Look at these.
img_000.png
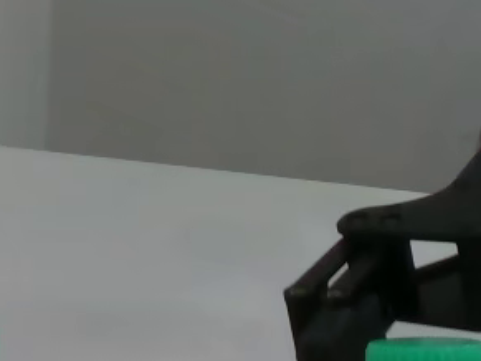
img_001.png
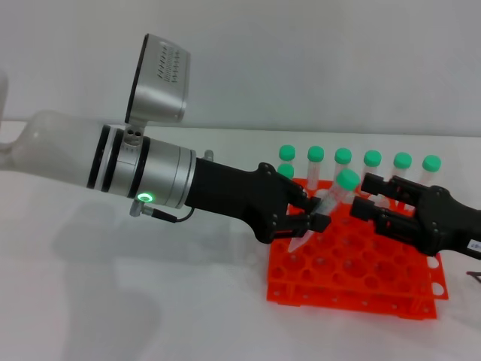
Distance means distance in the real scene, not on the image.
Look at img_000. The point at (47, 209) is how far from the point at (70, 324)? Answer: 14.8 centimetres.
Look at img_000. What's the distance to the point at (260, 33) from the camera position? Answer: 111.9 centimetres.
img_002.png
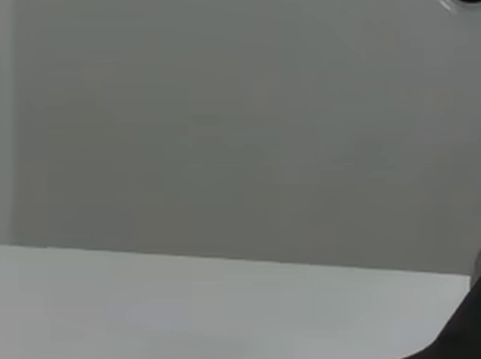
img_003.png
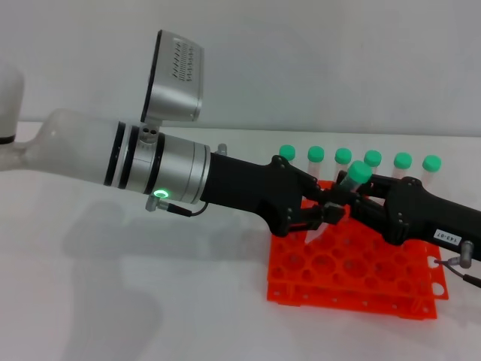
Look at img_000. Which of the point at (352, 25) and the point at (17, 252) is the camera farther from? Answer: The point at (352, 25).
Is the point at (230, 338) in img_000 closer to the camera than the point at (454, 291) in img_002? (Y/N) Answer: Y.
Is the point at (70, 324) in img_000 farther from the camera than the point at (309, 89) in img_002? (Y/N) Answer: N.
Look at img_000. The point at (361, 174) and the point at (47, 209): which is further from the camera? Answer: The point at (361, 174).
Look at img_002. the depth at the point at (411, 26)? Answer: 108.1 centimetres.
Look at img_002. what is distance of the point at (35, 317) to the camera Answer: 71.3 centimetres.
